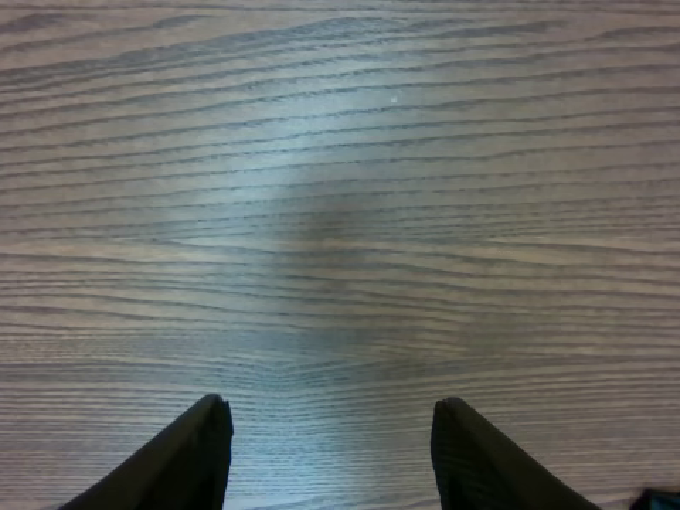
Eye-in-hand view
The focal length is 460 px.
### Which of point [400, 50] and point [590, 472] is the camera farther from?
Point [590, 472].

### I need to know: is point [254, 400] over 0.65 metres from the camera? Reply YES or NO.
NO.

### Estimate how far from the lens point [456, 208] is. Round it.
0.26 metres.

